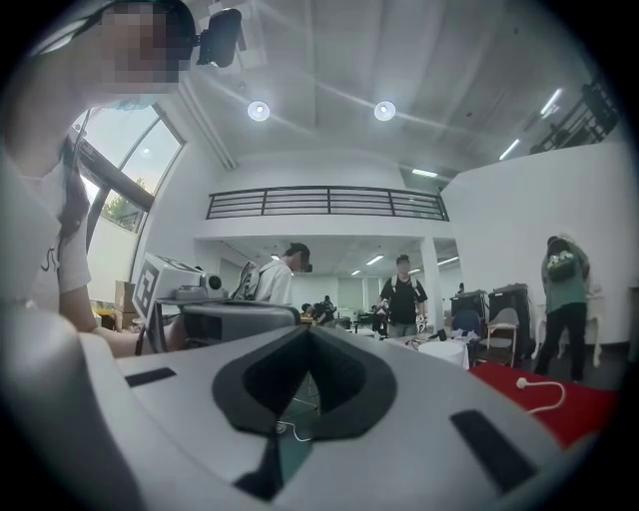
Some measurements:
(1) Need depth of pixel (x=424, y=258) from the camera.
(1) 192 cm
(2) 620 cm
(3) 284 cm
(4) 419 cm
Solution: 3
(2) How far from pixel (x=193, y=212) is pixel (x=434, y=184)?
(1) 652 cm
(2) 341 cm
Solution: 1
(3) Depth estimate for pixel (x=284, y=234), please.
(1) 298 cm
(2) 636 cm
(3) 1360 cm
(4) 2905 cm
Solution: 1
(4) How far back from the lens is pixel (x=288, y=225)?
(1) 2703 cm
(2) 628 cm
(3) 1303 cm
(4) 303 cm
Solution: 4
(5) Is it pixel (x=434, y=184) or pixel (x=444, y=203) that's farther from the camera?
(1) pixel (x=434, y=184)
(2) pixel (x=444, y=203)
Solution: 1
